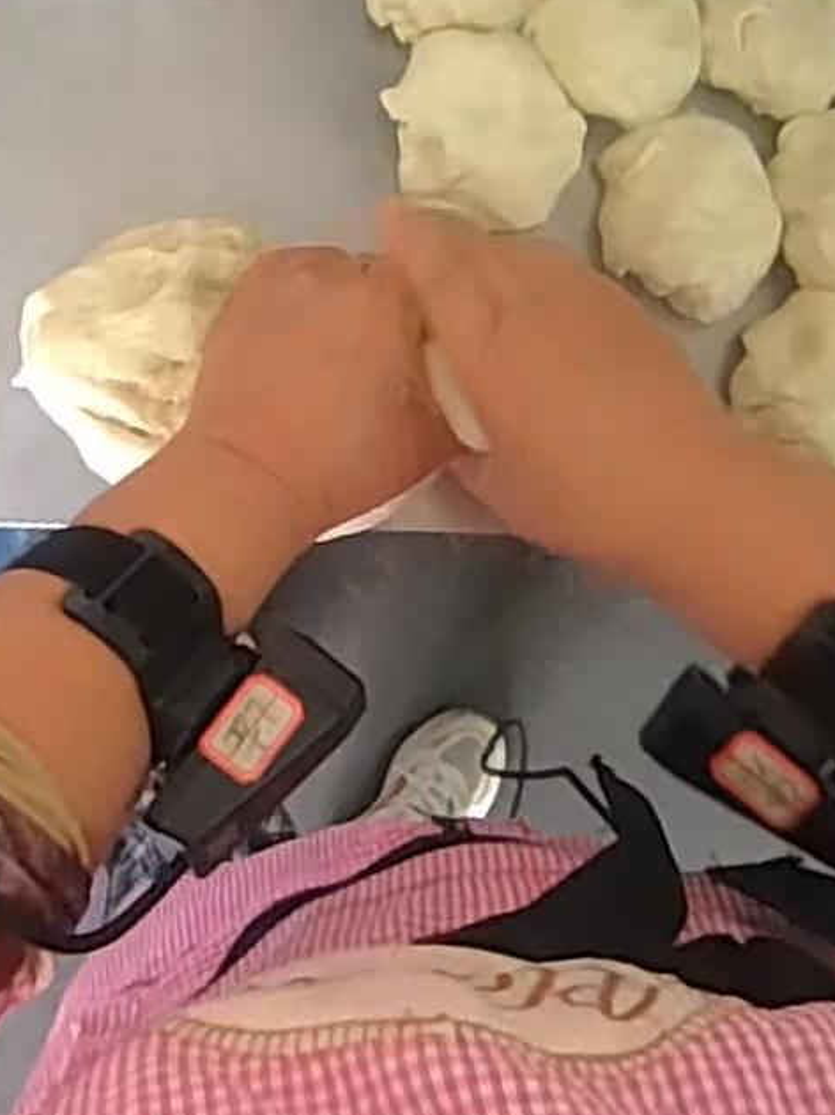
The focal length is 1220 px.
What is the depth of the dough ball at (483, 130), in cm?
47.8
